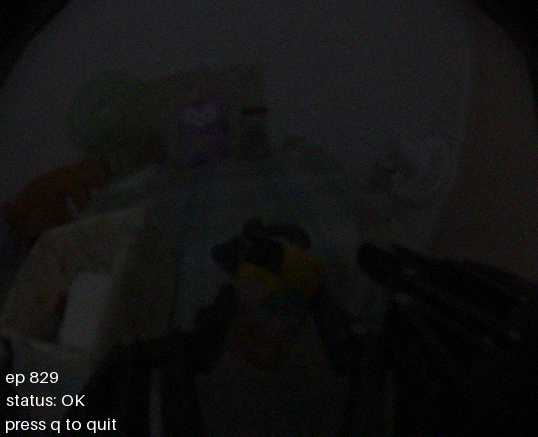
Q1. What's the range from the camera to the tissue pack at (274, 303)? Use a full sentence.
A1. The tissue pack at (274, 303) is at a depth of 10.4 cm.

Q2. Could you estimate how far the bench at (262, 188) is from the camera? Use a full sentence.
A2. Along the camera's viewing axis, the bench at (262, 188) is 39.3 cm out.

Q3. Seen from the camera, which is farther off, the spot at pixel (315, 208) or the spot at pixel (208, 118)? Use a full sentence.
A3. Of the spot at pixel (315, 208) and the spot at pixel (208, 118), the more remote from the camera is the spot at pixel (208, 118).

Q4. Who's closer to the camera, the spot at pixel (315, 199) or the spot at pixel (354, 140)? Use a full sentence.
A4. From the camera's viewpoint, the closer of the spot at pixel (315, 199) and the spot at pixel (354, 140) is the spot at pixel (315, 199).

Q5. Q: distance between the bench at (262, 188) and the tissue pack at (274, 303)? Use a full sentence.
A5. The tissue pack at (274, 303) lies at a distance from the bench at (262, 188) of about 31.5 cm.

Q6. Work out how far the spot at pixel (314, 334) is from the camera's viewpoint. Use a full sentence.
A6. The spot at pixel (314, 334) is at a depth of 17.4 cm.

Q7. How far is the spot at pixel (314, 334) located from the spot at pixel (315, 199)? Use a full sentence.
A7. From the spot at pixel (314, 334) to the spot at pixel (315, 199) it is 24.1 cm.

